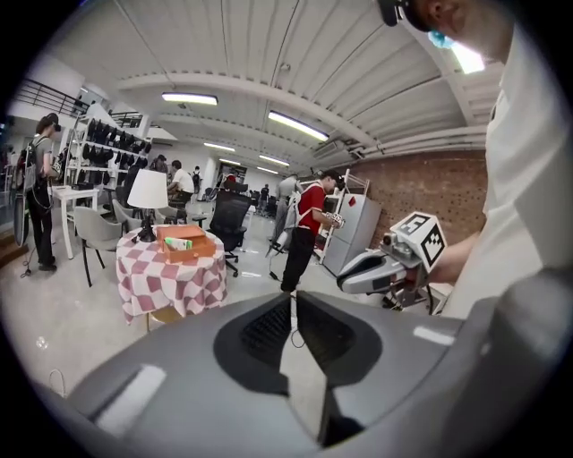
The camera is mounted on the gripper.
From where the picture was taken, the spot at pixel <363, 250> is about 2.333 meters away.
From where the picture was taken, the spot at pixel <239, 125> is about 3.109 meters away.
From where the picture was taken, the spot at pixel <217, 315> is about 0.065 meters away.
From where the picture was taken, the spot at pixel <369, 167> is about 2.645 meters away.
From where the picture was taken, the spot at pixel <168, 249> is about 0.463 meters away.
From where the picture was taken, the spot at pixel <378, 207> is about 2.194 meters away.
